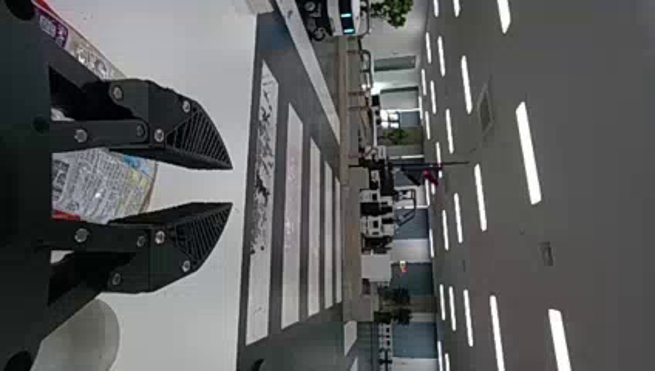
**Question:** Given the spot at pixel (x=573, y=186) and the spot at pixel (x=289, y=33), return the one closer to the camera.
**Answer:** The spot at pixel (x=573, y=186).

**Question:** Could you check if the spot at pixel (x=373, y=268) is closer to the camera than 13 meters? Answer yes or no.
**Answer:** Yes.

**Question:** Report the depth value at the spot at pixel (x=340, y=282). Give it in meters.
**Answer:** 6.16 meters.

**Question:** i need the depth for the spot at pixel (x=552, y=133)
Give it in meters.
**Answer:** 3.46 meters.

**Question:** Which has the lower depth value, the spot at pixel (x=280, y=299) or the spot at pixel (x=343, y=351)?
**Answer:** The spot at pixel (x=280, y=299).

**Question:** Work out how far the spot at pixel (x=280, y=299) is from the spot at pixel (x=340, y=282). Give it in meters.
**Answer:** 3.28 meters.

